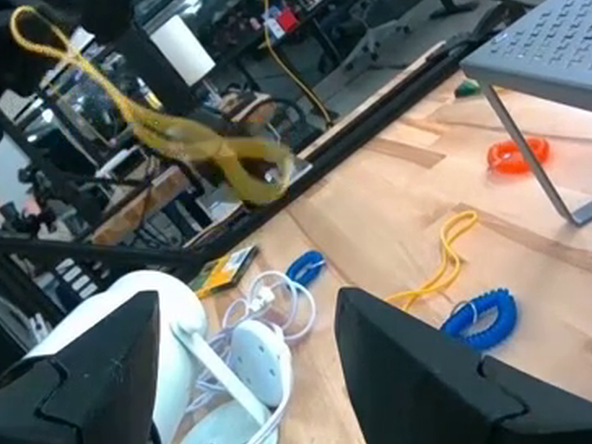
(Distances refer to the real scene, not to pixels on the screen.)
How distant is the spot at (62, 342) from the spot at (438, 82)?
Approximately 64.9 centimetres

How distant is the spot at (465, 181) from the spot at (100, 438)?
Approximately 49.5 centimetres

How distant is the spot at (194, 2) from the spot at (23, 28)?
Approximately 361.4 centimetres

I'd like the distance from the camera to the spot at (438, 82).
Approximately 79.0 centimetres

the depth at the spot at (77, 418)?
Approximately 5.7 centimetres

